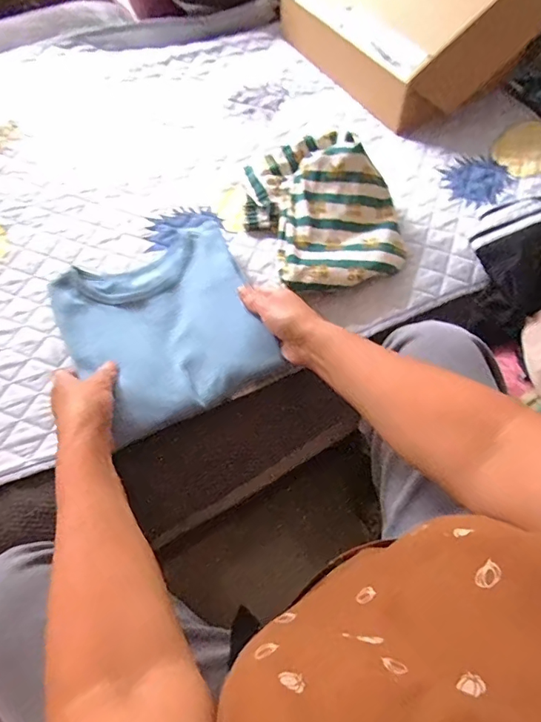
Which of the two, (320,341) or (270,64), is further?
(270,64)

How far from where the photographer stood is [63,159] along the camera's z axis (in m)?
0.76

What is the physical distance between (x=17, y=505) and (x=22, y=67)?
0.80m

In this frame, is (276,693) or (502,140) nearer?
(276,693)

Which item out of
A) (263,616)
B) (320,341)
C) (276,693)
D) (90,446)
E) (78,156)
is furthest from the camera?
(78,156)

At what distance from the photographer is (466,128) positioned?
2.582 feet

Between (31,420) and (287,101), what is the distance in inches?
26.27

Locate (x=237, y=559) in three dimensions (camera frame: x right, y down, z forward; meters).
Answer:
(-0.040, 0.239, 0.575)

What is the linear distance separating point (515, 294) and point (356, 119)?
1.330 ft

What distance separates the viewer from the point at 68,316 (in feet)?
1.94

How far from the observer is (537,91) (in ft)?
2.71

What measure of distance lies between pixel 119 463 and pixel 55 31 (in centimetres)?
91.2

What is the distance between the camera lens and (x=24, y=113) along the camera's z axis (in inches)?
32.12

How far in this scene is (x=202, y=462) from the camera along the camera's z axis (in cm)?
59.5

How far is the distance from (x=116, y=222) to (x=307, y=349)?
38.2 cm

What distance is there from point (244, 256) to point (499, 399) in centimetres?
40.6

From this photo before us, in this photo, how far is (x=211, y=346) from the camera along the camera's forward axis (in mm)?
559

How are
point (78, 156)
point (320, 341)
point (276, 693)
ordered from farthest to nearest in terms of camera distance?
point (78, 156) → point (320, 341) → point (276, 693)

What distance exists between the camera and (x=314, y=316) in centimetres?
51.7

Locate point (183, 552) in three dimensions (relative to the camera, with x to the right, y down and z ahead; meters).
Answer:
(-0.103, 0.226, 0.564)

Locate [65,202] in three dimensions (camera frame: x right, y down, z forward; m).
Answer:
(-0.311, -0.240, 0.724)

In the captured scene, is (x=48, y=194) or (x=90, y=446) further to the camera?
(x=48, y=194)

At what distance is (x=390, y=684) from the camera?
24.9 cm
